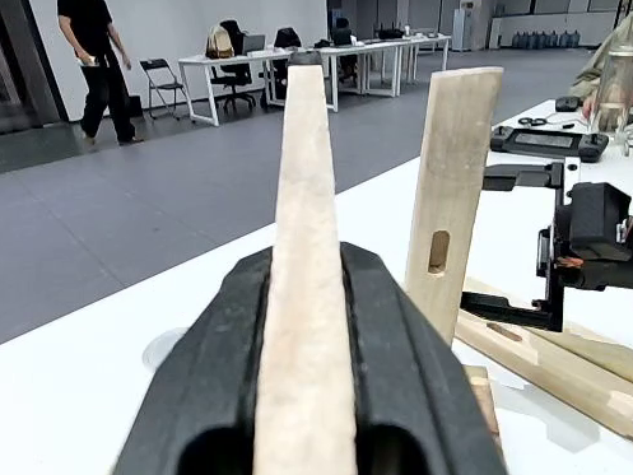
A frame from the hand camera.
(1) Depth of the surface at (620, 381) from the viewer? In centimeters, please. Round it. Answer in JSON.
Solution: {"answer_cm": 28}
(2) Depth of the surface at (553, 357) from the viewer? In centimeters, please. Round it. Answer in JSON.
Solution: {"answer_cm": 31}
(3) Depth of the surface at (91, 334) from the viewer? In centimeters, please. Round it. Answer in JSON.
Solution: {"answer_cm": 41}
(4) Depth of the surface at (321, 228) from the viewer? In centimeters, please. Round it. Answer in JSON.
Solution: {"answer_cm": 8}
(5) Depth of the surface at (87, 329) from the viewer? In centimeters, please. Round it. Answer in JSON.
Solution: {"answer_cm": 42}
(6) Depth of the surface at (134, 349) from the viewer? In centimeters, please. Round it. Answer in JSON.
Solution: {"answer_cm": 38}
